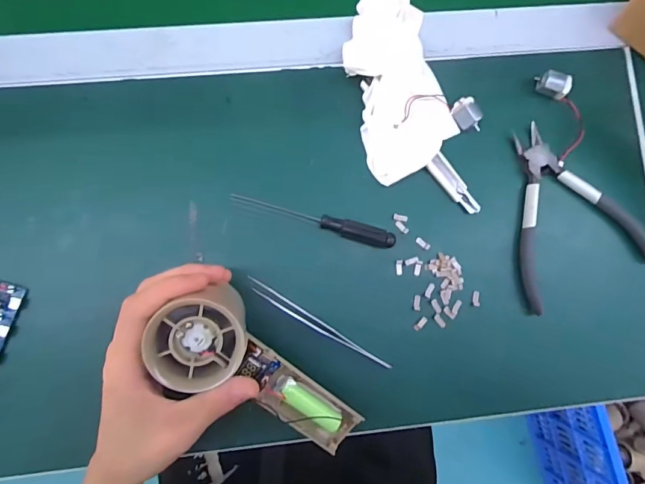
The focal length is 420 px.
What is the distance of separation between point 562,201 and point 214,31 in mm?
319

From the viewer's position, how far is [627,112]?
14.44 inches

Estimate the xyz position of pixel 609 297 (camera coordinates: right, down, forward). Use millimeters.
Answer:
(244, 47, 353)

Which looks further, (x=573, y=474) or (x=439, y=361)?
(x=573, y=474)

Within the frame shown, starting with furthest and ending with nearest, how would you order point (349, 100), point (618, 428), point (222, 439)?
point (618, 428) → point (349, 100) → point (222, 439)

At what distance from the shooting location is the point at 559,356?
0.35 m

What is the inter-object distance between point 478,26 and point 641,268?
25.0 centimetres

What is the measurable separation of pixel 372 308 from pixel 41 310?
259 millimetres

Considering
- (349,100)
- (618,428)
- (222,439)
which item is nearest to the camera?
(222,439)

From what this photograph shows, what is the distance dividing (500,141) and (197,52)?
26.1 cm

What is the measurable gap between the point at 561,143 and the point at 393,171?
0.15m

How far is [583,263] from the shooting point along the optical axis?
35.4cm

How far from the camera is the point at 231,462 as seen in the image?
0.42 meters

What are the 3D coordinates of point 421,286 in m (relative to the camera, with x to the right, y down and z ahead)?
(0.081, 0.037, 0.339)

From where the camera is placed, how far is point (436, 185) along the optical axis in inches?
13.54

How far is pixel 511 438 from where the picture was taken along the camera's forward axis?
105.2cm

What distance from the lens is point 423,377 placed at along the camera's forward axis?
33.0 cm

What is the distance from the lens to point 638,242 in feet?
1.16

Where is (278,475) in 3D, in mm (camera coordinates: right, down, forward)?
(-44, 231, 413)

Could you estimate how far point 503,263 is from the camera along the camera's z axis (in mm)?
346

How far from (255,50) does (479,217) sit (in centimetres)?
23.1

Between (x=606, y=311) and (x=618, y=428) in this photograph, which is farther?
(x=618, y=428)

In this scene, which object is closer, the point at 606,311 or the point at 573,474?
the point at 606,311
